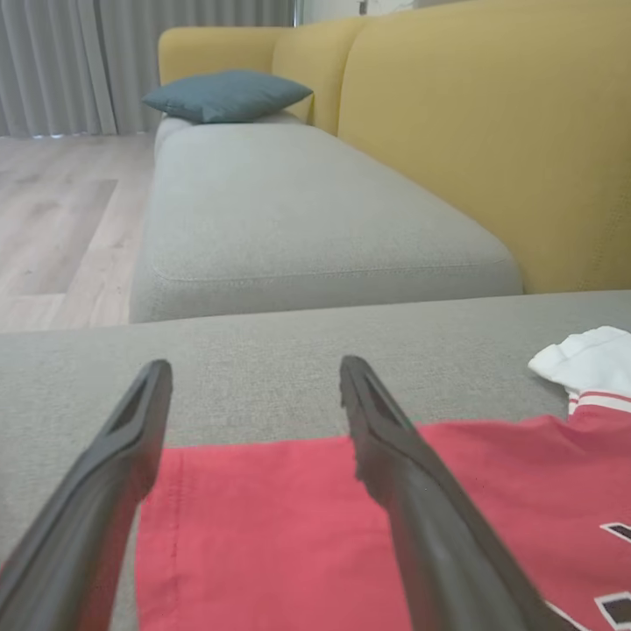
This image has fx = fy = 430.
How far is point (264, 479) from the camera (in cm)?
21.9
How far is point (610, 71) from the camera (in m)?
0.501
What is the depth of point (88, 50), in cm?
301.2
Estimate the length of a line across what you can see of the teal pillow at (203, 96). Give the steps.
Real span ≈ 61.5 cm
Edge pixels: (146, 96), (307, 96)
Span in pixels = 307 − 146 = 161 px
